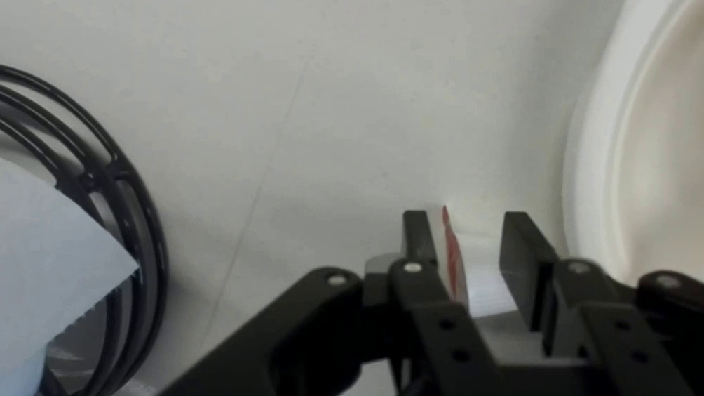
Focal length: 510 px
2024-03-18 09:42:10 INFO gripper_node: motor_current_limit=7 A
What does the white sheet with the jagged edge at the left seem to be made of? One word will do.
Paper

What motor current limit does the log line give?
The log line gives a motor current limit of 7 A.

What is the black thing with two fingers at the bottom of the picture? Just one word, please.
Gripper

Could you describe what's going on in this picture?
A black gripper reaches in from the bottom of the view over a pale, off-white surface, with a small white item with a reddish mark between its fingers. On the left is a black wire rack or holder with curved bars and a piece of white paper-like material, and on the right is part of a rounded white container or dish.

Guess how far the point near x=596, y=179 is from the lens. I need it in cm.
Roughly 17 centimetres

